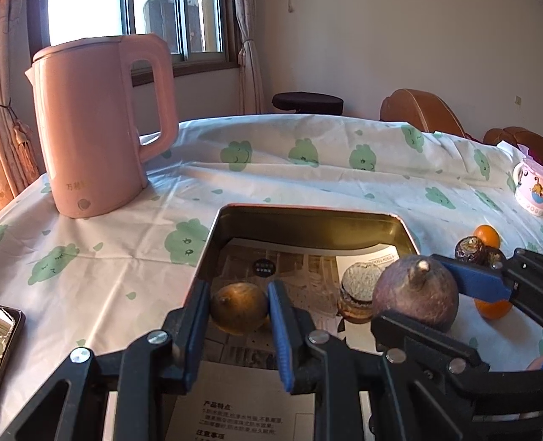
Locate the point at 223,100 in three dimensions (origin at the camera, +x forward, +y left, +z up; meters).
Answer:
(1.885, 0.363, 0.961)

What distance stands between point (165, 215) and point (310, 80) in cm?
240.0

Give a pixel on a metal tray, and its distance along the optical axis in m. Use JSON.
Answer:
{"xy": [313, 216], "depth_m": 0.204}

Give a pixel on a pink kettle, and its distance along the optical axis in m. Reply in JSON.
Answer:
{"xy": [100, 124], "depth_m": 0.227}

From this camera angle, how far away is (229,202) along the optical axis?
0.950 feet

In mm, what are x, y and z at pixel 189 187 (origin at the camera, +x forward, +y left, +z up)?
(311, 102, 42)

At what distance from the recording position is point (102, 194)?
25.7 cm

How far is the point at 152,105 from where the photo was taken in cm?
118.3

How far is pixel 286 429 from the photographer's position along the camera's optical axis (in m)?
0.106

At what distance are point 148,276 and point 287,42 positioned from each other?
2541 mm

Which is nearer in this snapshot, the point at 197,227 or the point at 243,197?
the point at 197,227

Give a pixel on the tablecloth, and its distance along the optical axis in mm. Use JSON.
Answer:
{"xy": [119, 272], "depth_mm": 190}

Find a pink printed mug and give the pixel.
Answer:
(534, 186)

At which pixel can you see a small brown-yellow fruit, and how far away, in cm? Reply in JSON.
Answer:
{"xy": [240, 307], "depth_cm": 10.7}

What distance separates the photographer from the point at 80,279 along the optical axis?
17.9cm

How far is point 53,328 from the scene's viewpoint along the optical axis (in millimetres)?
135

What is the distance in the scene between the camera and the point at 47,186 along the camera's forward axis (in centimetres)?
27.8

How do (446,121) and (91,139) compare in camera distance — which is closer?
(91,139)

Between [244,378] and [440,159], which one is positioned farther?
[440,159]

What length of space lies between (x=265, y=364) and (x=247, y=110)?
2.333m

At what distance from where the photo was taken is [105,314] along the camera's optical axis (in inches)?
6.08

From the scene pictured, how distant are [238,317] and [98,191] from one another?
0.819 feet
